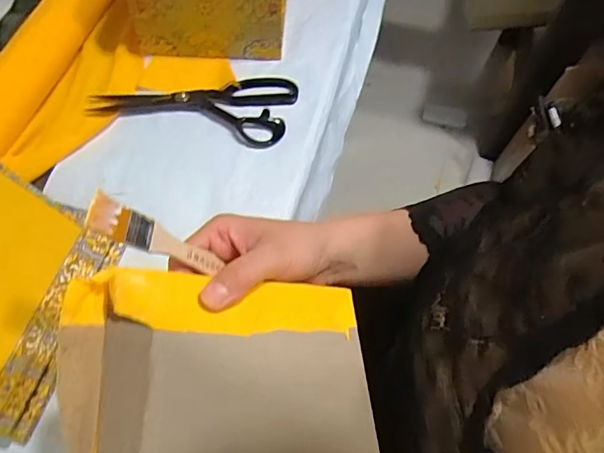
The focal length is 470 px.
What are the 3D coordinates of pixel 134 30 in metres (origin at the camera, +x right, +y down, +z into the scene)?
(-0.206, -0.242, 0.567)

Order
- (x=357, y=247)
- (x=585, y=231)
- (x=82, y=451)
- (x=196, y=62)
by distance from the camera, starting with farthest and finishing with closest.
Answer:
(x=196, y=62) > (x=357, y=247) > (x=585, y=231) > (x=82, y=451)

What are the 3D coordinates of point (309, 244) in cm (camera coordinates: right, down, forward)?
(0.5, 1.3, 34.9)

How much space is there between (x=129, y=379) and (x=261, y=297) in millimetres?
99

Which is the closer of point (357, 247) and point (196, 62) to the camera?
point (357, 247)

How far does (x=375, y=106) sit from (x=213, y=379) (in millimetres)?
1394

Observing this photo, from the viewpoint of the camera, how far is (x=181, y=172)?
1.675ft

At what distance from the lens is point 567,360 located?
0.226 meters

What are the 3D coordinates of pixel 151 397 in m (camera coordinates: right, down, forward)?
(-0.082, 0.093, 0.249)

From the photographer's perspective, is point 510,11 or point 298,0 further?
point 510,11

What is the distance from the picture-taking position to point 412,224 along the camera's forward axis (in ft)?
1.342

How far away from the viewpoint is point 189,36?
22.68 inches

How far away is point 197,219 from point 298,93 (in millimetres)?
198

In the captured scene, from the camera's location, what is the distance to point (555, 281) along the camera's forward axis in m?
0.250

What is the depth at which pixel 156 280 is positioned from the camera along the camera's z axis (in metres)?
0.280

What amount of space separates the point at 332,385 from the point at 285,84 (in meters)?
0.381

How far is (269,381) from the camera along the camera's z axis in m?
0.291

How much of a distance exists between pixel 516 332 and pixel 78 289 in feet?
0.771

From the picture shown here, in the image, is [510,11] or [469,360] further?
[510,11]

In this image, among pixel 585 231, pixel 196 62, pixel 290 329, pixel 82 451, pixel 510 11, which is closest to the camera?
pixel 82 451

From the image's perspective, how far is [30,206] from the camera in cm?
38.4

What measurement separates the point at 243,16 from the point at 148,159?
204 mm

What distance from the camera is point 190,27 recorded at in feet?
1.855
